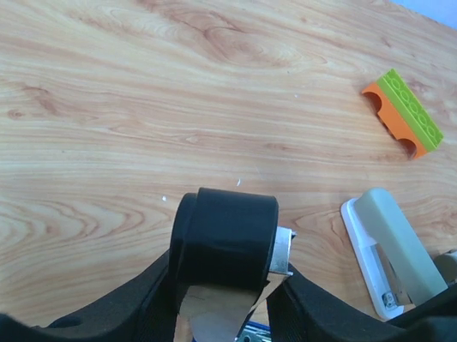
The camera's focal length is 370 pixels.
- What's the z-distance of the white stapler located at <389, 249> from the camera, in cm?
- 29.0 cm
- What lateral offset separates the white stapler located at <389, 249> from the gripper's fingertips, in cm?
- Right 12.9 cm
